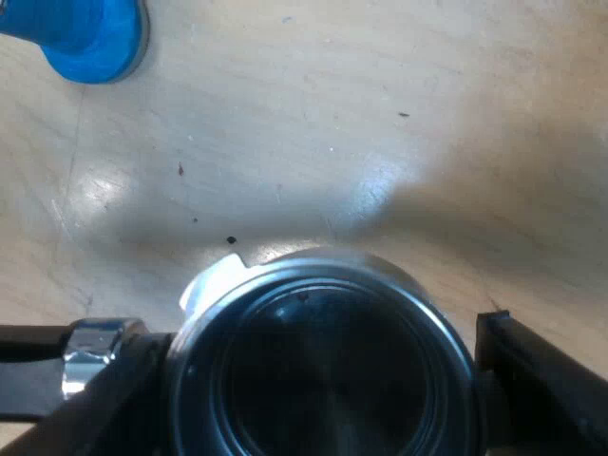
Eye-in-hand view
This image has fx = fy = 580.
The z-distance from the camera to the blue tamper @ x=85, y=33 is 24 cm.
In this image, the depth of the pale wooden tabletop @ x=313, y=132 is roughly 25 cm.
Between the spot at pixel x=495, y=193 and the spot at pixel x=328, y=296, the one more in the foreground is the spot at pixel x=328, y=296.
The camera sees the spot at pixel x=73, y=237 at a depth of 28 cm.
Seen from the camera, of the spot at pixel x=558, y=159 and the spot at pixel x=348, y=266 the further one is the spot at pixel x=558, y=159.
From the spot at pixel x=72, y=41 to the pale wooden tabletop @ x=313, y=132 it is 10 cm.
